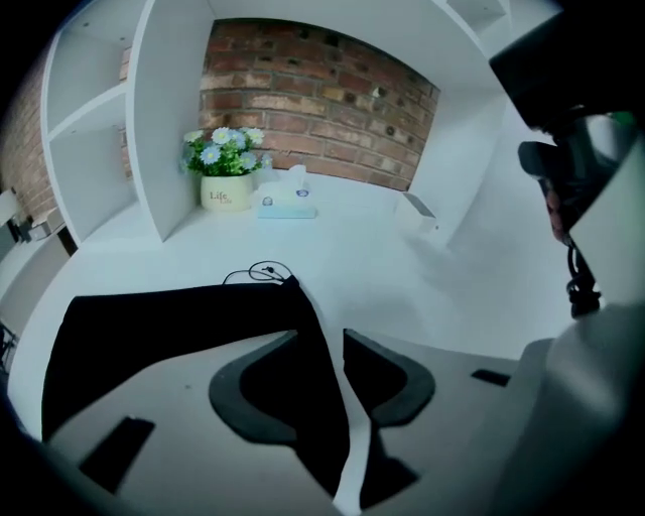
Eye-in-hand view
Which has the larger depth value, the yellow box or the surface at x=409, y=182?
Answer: not in the image
